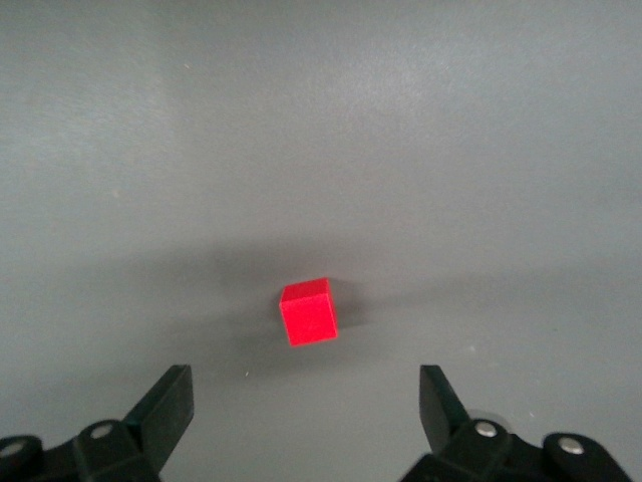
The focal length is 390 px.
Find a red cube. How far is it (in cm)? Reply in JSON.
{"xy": [306, 305], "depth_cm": 27.0}
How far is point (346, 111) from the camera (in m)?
0.276
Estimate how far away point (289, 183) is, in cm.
28.7
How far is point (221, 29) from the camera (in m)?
0.262
